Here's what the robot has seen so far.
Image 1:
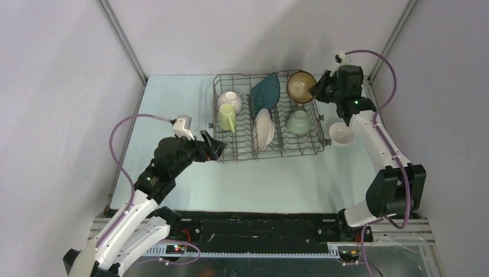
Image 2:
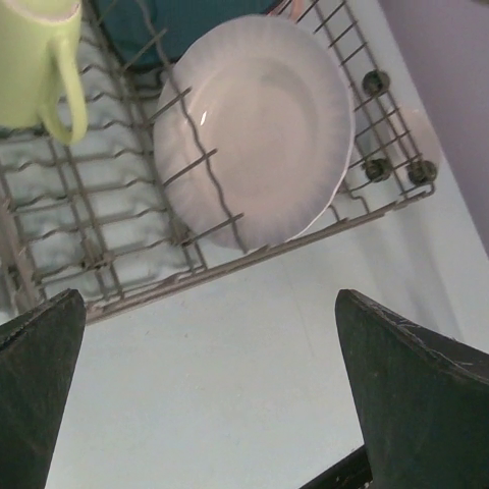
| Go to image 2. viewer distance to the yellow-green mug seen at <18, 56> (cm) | 28 |
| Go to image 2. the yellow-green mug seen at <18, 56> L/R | left |
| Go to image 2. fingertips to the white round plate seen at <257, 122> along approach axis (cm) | 22 |
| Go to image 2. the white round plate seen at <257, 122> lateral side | right |
